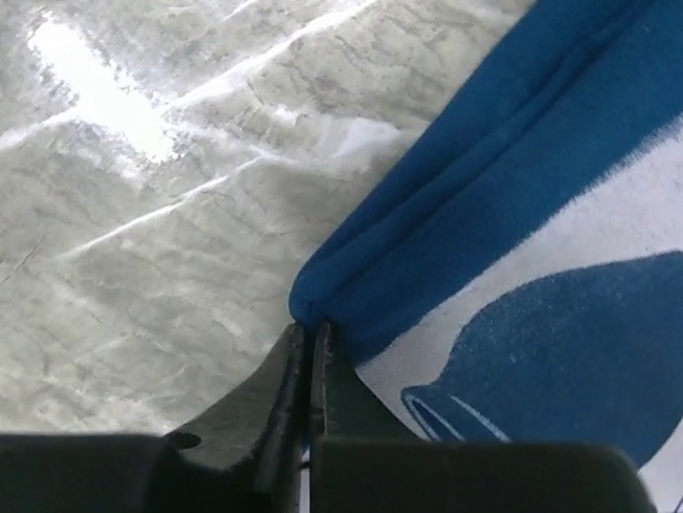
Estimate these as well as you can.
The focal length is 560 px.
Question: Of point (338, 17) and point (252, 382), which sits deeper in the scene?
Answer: point (338, 17)

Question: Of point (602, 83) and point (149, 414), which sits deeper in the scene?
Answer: point (149, 414)

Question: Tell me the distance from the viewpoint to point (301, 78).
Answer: 0.130 m

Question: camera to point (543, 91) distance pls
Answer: 0.128 m

